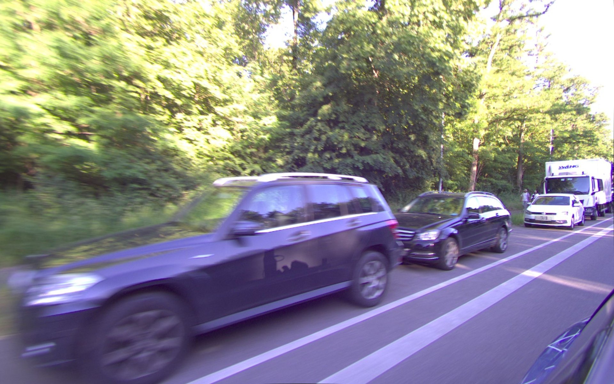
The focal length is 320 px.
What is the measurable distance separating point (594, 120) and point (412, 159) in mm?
56267

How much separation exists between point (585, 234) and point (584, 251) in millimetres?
4189

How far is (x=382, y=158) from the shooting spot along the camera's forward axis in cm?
1400

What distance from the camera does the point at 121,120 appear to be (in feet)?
29.2

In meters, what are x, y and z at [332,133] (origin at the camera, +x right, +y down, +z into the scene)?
(1.30, -2.27, 13.75)

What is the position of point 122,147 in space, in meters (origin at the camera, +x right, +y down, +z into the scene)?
(-5.44, -1.19, 9.58)

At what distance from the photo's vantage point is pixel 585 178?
18.4m

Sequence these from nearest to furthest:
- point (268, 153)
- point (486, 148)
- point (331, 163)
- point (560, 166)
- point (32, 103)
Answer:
point (32, 103) < point (331, 163) < point (268, 153) < point (560, 166) < point (486, 148)

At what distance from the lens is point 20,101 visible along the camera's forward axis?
7255 mm

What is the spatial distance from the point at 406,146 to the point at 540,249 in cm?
855

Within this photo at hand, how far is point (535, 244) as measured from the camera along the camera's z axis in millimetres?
8792

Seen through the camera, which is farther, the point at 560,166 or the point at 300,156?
the point at 560,166

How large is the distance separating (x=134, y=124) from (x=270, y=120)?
20.7 feet

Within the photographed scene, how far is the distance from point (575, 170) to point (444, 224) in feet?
61.5

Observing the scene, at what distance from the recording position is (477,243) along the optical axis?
681 centimetres

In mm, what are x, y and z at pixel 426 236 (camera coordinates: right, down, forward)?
(2329, 870, 5972)

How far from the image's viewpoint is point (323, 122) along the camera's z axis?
13.9 meters

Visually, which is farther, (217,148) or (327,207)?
(217,148)

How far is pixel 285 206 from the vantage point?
396 centimetres

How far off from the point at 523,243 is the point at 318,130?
346 inches

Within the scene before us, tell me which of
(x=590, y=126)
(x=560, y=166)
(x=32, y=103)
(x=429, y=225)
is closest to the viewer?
(x=429, y=225)

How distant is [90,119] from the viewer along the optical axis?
27.5 ft

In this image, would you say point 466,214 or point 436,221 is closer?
point 436,221
